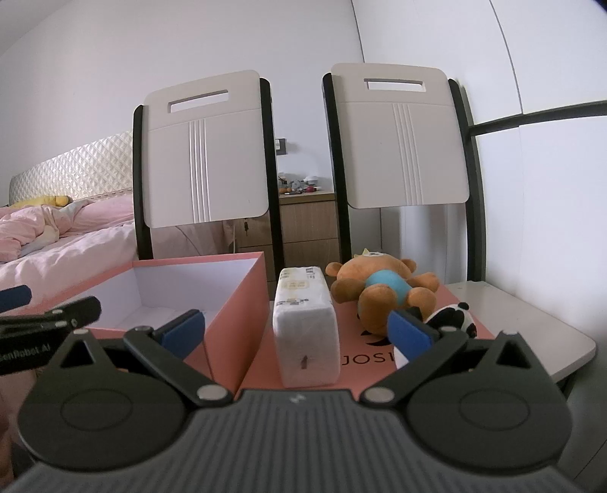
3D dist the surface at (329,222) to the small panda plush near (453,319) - 32.1 inches
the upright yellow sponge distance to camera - not in this picture
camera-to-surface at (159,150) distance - 22.2 inches
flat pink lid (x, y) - (360,358)
